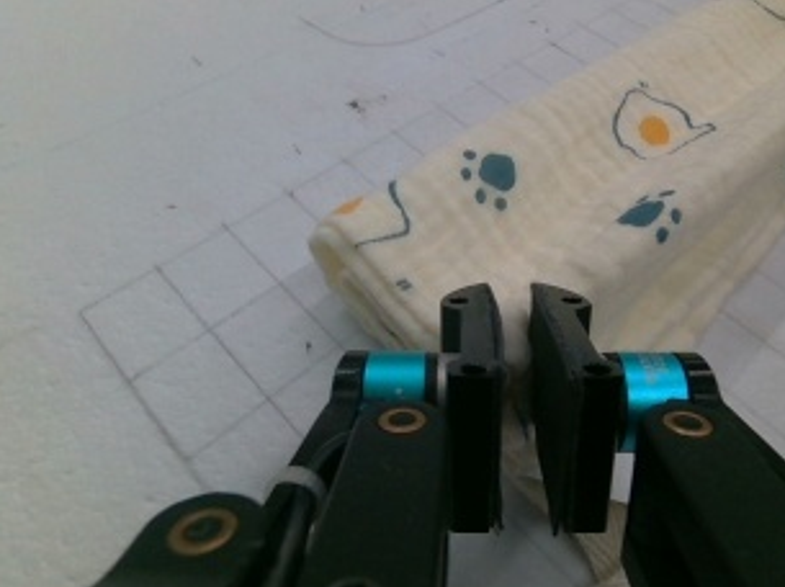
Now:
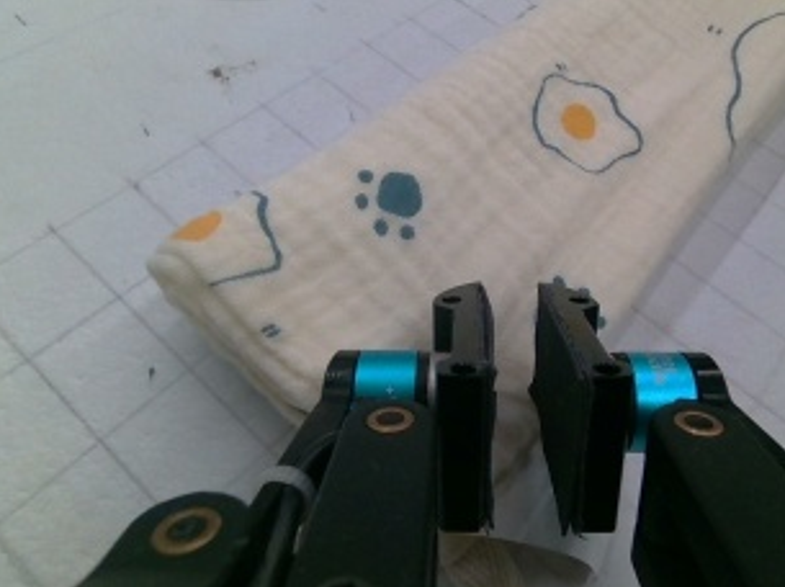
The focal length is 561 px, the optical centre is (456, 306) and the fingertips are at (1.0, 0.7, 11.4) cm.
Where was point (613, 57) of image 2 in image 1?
[692, 83]
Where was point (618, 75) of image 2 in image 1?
[695, 99]
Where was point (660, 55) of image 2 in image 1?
[734, 86]
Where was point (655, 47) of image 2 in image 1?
[730, 80]
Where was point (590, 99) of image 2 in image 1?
[667, 114]
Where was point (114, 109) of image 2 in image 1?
[271, 132]
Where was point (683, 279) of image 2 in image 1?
[771, 291]
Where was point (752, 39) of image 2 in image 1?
out of view
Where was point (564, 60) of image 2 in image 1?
[647, 80]
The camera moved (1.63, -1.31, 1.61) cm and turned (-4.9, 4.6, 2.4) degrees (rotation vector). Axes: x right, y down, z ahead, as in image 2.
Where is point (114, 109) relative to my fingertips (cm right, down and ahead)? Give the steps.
Same point in image 1: (271, 132)
Lens distortion: small
Corrected for the turn = (271, 132) rotated by (4.9, -4.6, -2.4) degrees = (204, 81)
Disparity in x = 204 - 114 = 90 px
Pixels from centre = 204 - 456 = -252 px
Depth = (focal length * move right - pixels from centre * move ahead) / disparity = (561 * 1.63 - (-252) * 1.61) / 90 = (914.43 - (-405.72)) / 90 = 1320.15 / 90 = 14.7 cm
Right of the camera = (x - centre x) * depth / focal length = (114 - 456) * 14.7 / 561 = -9.0 cm
Down from the camera = (y - centre y) * depth / focal length = (109 - 306) * 14.7 / 561 = -5.2 cm
From the fingertips = (right, down, depth) - fingertips = (-9.0, -5.2, 14.7) - (1.0, 0.7, 11.4) = (-10.0, -5.9, 3.3) cm
Between the fingers? no
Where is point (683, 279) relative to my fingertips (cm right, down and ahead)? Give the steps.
Same point in image 1: (771, 291)
Lens distortion: small
Corrected for the turn = (771, 291) rotated by (4.9, -4.6, -2.4) degrees = (714, 232)
Disparity in y = 232 - 279 = -47 px
Pixels from centre = 232 - 306 = -74 px
Depth = (focal length * move down - pixels from centre * move ahead) / disparity = (561 * (-1.31) - (-74) * 1.61) / (-47) = (-734.91 - (-119.14)) / (-47) = -615.77 / (-47) = 13.1 cm
Right of the camera = (x - centre x) * depth / focal length = (683 - 456) * 13.1 / 561 = 5.3 cm
Down from the camera = (y - centre y) * depth / focal length = (279 - 306) * 13.1 / 561 = -0.6 cm
From the fingertips = (right, down, depth) - fingertips = (5.3, -0.6, 13.1) - (1.0, 0.7, 11.4) = (4.3, -1.3, 1.7) cm
Between the fingers? no
